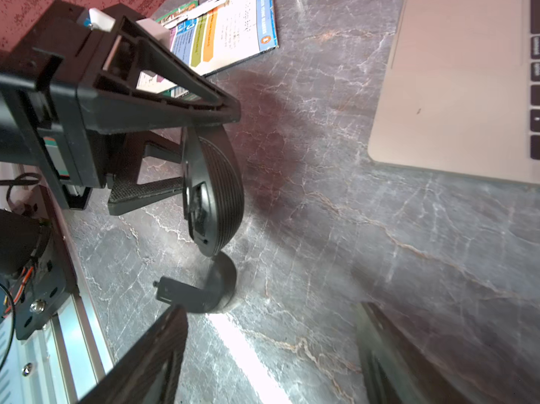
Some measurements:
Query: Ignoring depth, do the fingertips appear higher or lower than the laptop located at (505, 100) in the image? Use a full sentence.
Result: The fingertips are lower in the image.
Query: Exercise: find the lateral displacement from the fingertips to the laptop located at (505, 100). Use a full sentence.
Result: With respect to the gripper tips, the lateral displacement of the laptop located at (505, 100) is 6.4 in right.
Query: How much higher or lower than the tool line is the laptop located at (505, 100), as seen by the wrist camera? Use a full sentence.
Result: For the arm to point straight at the laptop located at (505, 100), its up/down shift in the gripper's own frame is 2.1 in up.
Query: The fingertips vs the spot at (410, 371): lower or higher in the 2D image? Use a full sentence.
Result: The fingertips are higher in the 2D image.
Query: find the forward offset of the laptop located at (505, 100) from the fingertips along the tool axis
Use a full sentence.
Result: In the gripper's forward direction, the gap from the tips to the laptop located at (505, 100) measures 4.5 in.
